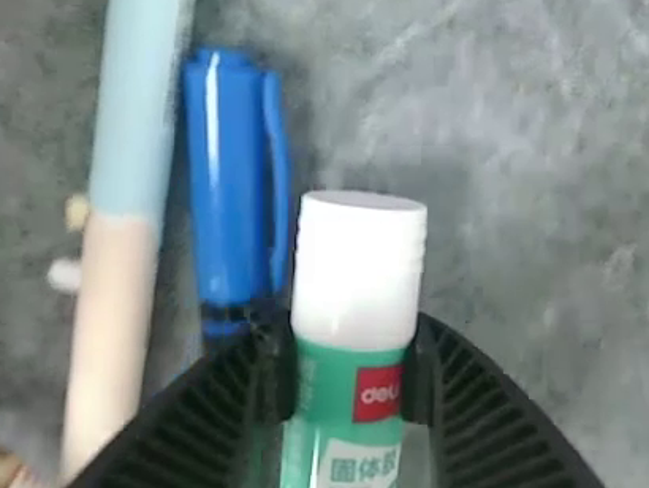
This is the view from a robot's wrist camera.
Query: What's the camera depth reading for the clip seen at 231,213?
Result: ~118 mm
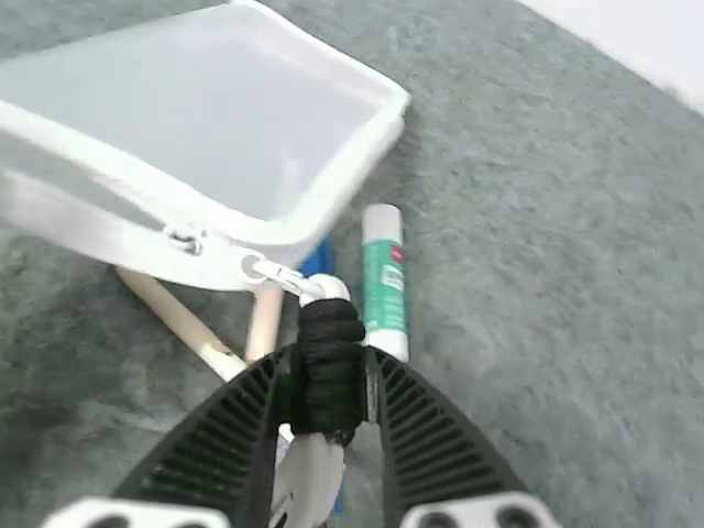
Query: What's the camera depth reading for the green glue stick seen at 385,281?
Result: ~238 mm
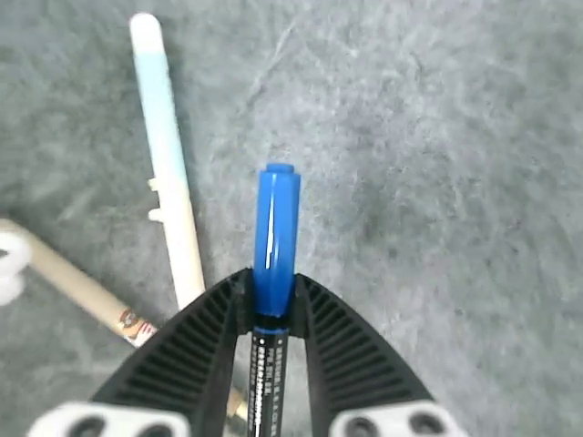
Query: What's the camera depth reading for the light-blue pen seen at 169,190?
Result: ~167 mm
